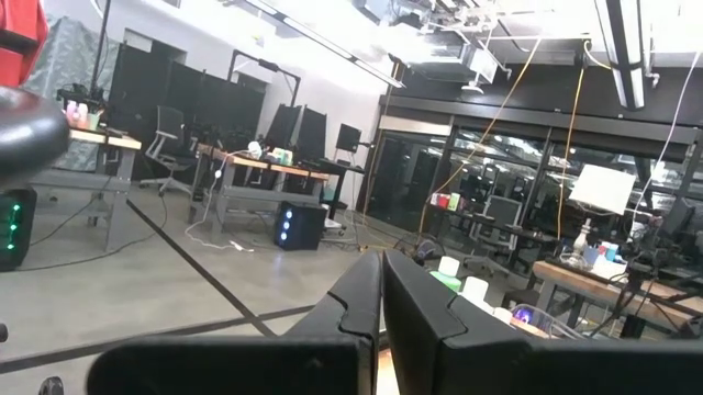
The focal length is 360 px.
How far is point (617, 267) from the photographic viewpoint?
210.9cm

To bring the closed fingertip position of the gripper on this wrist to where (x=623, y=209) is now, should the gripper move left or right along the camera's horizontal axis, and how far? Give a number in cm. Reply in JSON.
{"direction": "right", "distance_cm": 131.0}

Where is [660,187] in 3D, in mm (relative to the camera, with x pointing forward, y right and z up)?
(3516, 3073, 138)

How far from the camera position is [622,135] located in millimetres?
3881

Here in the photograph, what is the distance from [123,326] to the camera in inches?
71.69

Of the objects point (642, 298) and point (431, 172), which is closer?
point (642, 298)

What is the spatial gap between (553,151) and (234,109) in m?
4.007

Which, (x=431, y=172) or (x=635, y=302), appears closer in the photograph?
(x=635, y=302)

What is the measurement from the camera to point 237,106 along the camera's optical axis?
455.6 centimetres

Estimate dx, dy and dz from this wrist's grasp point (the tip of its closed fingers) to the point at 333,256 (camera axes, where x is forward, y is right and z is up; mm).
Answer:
(3769, -233, -584)

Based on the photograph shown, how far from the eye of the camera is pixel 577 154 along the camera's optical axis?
413.9cm

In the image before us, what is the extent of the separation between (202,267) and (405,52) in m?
3.460

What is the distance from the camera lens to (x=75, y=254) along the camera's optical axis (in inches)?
95.44

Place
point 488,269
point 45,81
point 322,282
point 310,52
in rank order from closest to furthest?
point 322,282
point 45,81
point 488,269
point 310,52

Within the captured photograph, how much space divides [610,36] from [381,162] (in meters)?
3.533

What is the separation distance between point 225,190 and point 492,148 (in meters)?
3.444

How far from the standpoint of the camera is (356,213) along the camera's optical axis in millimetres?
5767

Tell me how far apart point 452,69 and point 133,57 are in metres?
3.702

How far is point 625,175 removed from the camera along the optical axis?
1.757 metres

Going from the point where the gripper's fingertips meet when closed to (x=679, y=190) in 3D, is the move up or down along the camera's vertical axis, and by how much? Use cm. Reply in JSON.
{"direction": "up", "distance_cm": 11.9}

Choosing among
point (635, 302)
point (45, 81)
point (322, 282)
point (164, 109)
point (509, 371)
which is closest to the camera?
point (509, 371)

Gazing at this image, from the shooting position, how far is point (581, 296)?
1826mm

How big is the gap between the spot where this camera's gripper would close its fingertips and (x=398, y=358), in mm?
31

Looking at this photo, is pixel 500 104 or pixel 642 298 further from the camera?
pixel 500 104

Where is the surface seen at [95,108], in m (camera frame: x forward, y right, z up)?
(2.483, -1.829, 0.657)

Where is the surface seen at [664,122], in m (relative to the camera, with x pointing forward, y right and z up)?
(3.657, 3.229, 0.819)

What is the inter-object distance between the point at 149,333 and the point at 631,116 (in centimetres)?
482.1
